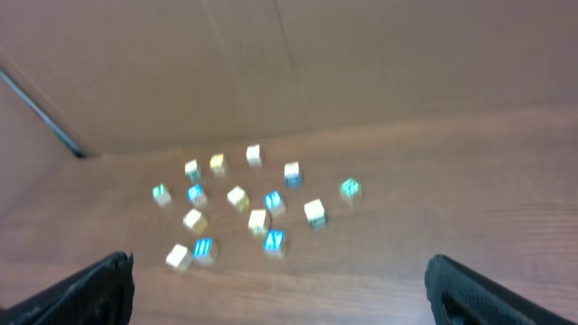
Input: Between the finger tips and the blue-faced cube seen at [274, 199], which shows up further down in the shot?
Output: The finger tips.
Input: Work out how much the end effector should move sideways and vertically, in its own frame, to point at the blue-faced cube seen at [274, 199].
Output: 2.5 centimetres to the left and 21.8 centimetres down.
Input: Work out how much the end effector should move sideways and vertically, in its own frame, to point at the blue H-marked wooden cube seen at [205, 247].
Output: 14.2 centimetres to the left and 27.4 centimetres down.
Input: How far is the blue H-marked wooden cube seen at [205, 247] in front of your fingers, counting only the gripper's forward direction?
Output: 32.5 centimetres.
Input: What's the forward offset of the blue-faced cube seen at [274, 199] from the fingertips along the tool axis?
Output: 39.2 centimetres.
